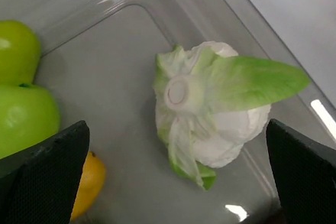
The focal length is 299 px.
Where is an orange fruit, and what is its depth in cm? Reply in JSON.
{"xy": [88, 182], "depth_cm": 26.8}
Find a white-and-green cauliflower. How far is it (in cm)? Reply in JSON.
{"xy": [211, 98], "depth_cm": 24.4}
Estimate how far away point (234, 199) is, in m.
0.304
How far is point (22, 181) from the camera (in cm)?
8.9
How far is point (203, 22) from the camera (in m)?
0.341
